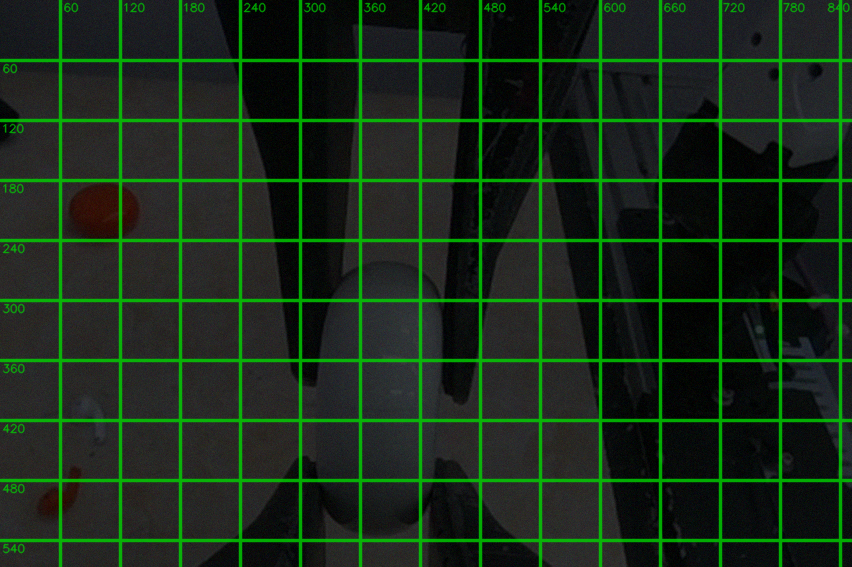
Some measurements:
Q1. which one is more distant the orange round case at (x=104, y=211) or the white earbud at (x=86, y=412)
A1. the orange round case

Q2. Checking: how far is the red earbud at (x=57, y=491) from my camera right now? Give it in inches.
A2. 16.3 in

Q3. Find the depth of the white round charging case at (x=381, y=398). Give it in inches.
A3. 4.8 in

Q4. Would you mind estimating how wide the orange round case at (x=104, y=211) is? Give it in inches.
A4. 2.0 in

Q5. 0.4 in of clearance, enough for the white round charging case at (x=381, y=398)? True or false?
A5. false

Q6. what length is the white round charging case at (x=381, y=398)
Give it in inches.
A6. 1.9 in

